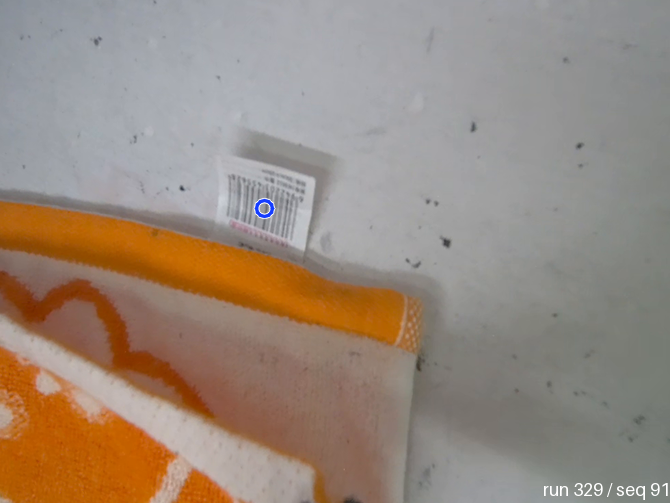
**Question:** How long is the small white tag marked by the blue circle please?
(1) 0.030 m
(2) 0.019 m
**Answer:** (1) 0.030 m

